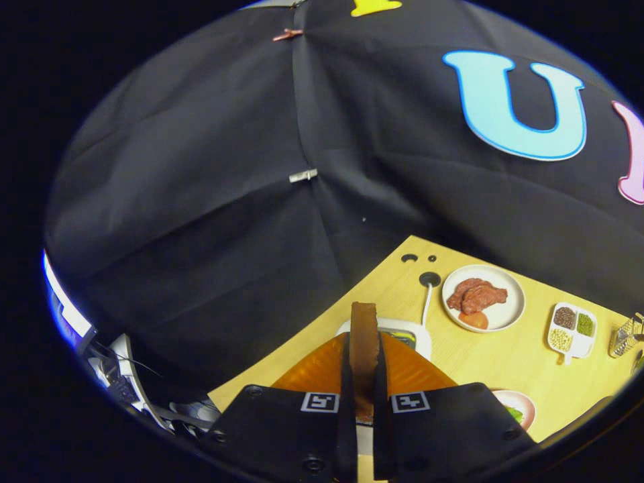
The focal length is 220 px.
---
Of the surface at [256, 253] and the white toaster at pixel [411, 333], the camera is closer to the white toaster at pixel [411, 333].
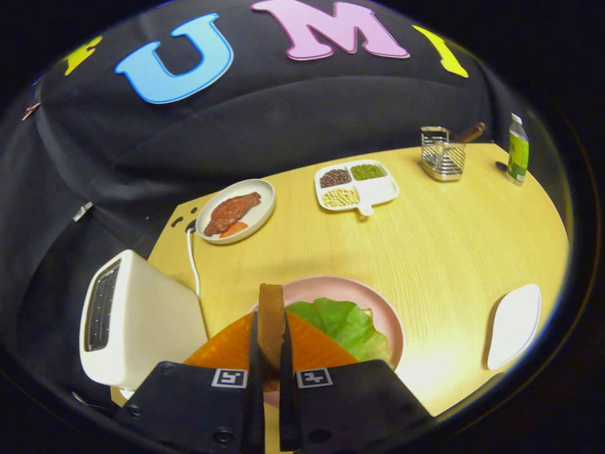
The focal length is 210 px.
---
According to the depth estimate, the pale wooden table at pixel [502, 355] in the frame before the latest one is 9.9 inches from the camera.
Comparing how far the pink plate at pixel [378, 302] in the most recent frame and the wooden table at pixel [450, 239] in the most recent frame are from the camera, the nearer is the pink plate.
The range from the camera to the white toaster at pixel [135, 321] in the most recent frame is 4.9 inches.
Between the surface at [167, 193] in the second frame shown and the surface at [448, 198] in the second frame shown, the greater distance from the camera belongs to the surface at [167, 193] in the second frame shown.
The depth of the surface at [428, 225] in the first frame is 24.7 inches.
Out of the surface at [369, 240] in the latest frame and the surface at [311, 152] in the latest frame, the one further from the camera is the surface at [311, 152] in the latest frame.
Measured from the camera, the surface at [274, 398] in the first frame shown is 2.5 inches away.
